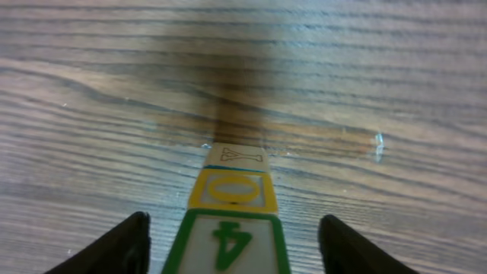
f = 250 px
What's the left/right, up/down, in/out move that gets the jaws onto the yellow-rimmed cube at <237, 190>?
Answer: Left: 1 mm, up: 16 mm, forward: 2 mm
